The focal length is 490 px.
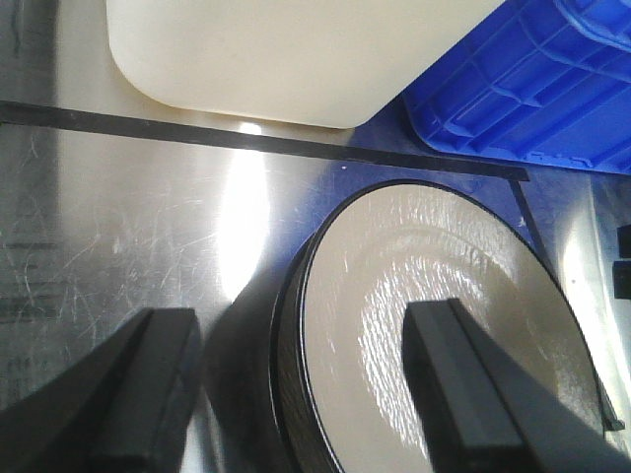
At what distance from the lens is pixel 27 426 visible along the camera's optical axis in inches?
2.77

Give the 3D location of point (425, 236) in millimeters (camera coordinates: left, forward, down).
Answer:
(-81, 324, 14)

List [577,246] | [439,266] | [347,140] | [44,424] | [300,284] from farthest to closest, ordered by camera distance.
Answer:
[577,246], [347,140], [439,266], [300,284], [44,424]

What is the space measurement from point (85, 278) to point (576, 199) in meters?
0.519

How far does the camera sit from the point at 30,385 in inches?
9.56

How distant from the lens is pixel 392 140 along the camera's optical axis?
0.458m

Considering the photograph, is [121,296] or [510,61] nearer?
[121,296]

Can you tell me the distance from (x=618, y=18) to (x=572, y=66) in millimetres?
44

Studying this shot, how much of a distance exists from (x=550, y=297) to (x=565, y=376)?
5.2 cm

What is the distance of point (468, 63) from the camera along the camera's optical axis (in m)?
0.395

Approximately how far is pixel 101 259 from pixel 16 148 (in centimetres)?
8.8

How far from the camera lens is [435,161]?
1.560 feet

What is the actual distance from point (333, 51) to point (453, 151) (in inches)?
8.21

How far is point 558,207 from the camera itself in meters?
0.536

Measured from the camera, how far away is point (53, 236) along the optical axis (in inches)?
11.32

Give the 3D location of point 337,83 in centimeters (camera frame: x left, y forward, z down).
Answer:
(-2.4, 34.4, -9.4)

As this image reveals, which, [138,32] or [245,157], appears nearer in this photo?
[138,32]

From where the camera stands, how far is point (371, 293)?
0.975 feet

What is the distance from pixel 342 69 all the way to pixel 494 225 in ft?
0.489

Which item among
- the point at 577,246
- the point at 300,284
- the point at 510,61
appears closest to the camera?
the point at 300,284

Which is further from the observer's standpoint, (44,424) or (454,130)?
(454,130)

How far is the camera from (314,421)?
225 mm

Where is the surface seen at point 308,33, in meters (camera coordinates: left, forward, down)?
(-0.003, 0.292, -0.109)
